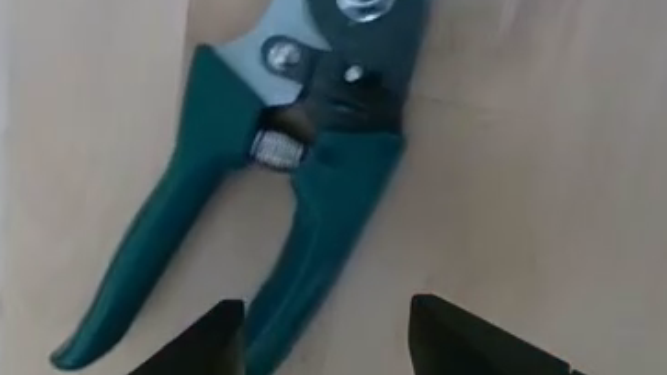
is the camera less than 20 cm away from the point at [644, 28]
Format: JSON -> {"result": true}
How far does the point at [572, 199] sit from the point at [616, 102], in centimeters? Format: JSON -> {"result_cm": 2.2}
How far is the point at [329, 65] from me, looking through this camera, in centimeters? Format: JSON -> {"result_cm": 12.5}
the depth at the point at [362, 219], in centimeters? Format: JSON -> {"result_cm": 13.2}
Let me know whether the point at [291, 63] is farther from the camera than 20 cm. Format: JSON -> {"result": false}
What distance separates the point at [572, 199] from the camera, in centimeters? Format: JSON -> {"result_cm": 13.6}
